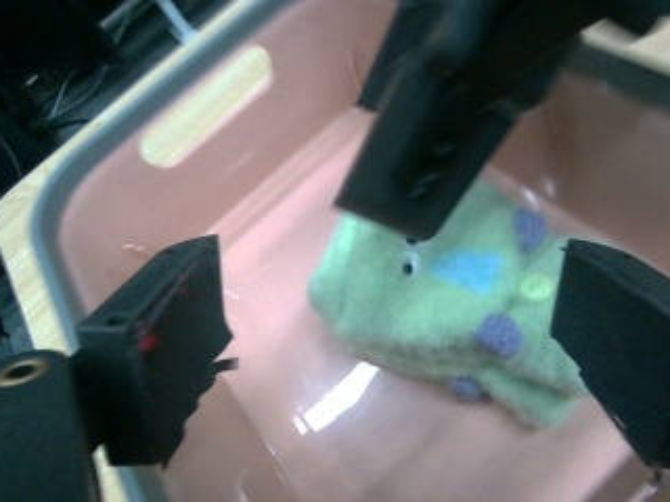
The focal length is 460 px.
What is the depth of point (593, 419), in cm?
17.0
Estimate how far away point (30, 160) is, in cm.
136.9
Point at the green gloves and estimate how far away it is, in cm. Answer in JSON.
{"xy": [459, 314], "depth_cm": 16.2}
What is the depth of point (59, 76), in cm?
159.4
